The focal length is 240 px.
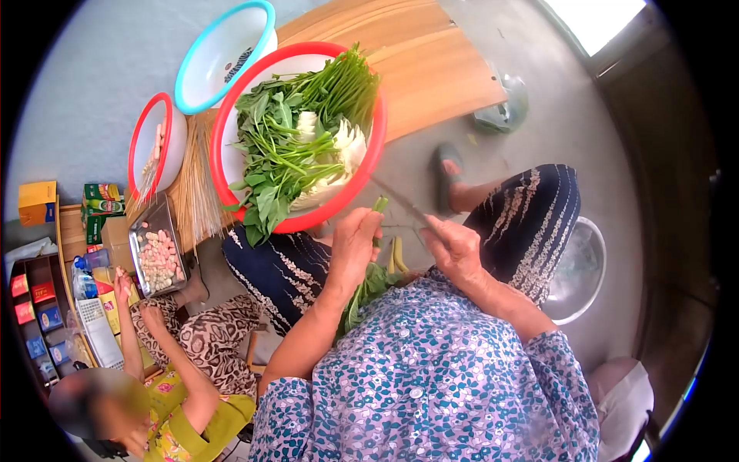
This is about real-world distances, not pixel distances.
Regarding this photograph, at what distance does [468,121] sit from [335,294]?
27.99 inches

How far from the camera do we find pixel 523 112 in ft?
1.607

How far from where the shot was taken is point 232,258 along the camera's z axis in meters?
0.393

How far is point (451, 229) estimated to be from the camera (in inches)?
11.92

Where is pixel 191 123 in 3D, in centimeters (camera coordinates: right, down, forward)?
(-56.9, -34.8, 56.4)

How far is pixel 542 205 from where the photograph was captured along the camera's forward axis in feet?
0.962

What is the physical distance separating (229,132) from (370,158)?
34.1 cm

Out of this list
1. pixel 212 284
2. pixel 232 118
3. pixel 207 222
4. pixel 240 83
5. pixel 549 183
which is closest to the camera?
pixel 549 183

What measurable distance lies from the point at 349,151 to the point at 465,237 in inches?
8.55

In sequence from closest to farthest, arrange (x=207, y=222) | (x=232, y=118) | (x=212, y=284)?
(x=232, y=118) < (x=207, y=222) < (x=212, y=284)

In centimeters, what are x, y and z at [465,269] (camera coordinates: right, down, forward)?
(13.5, 5.3, 29.5)

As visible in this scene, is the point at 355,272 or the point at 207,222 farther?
the point at 207,222

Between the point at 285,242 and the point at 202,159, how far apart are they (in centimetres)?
42.3

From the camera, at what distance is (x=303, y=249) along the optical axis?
487mm

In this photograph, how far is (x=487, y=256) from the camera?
381 mm

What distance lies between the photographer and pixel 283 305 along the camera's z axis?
0.395 metres

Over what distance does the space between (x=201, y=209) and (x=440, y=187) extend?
0.732 m

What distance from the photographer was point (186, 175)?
585 millimetres

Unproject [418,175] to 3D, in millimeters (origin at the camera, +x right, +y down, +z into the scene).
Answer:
(174, -176, 742)

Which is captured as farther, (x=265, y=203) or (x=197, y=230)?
(x=197, y=230)

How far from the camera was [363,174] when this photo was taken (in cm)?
35.3

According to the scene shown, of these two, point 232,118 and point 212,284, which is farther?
point 212,284

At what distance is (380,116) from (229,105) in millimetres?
340
